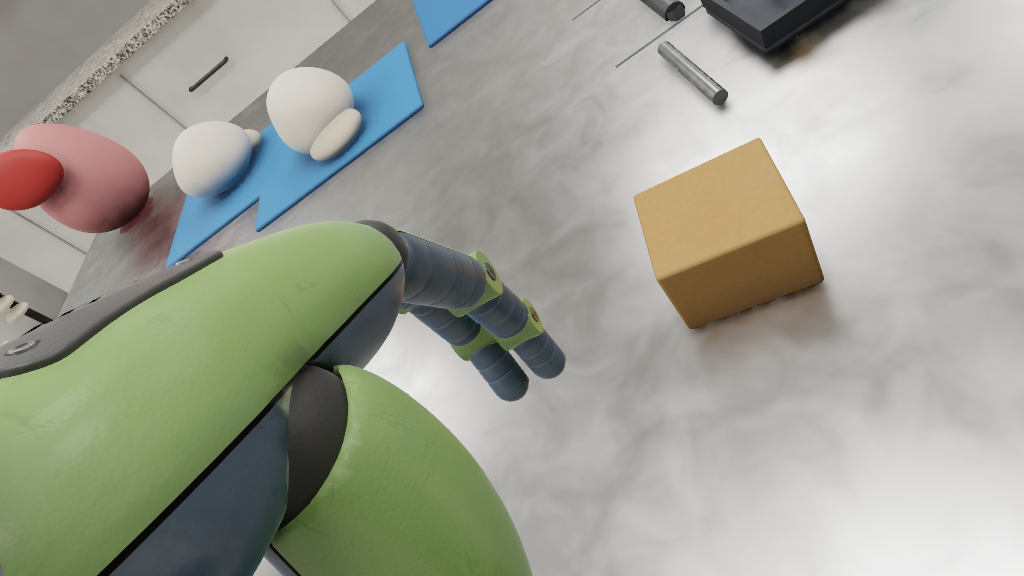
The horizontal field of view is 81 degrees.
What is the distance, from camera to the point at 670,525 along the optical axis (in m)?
0.385

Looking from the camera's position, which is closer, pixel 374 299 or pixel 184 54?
pixel 374 299

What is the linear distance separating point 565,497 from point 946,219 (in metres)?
0.322

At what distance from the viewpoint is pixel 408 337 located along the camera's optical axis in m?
0.637

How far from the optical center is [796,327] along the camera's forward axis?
413mm

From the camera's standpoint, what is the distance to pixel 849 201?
44.5 centimetres

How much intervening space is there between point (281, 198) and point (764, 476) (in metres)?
0.893

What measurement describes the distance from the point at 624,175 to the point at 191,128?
92.6cm

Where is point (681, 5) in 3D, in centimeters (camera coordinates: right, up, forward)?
(19.7, 32.8, 69.4)

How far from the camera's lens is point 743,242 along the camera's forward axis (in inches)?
15.28

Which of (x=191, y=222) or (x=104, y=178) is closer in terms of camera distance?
(x=191, y=222)

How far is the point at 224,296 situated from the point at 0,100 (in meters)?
5.384

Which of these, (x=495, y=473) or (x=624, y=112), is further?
(x=624, y=112)

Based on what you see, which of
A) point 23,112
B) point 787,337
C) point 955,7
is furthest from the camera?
point 23,112

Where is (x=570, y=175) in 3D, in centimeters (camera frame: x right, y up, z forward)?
(6.3, 12.1, 64.2)

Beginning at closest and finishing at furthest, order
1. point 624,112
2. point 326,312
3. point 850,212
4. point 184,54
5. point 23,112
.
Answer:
point 326,312 < point 850,212 < point 624,112 < point 184,54 < point 23,112

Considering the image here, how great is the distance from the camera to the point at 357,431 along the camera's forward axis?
0.078 m

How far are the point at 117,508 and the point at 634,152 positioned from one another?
23.54 inches

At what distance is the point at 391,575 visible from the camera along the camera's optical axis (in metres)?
0.078

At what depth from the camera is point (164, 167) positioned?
345.3 cm

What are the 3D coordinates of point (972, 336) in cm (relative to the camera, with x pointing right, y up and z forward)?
(27.2, -2.9, 35.2)

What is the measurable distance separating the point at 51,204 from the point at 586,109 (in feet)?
4.132

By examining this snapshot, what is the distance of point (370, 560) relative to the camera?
77 millimetres
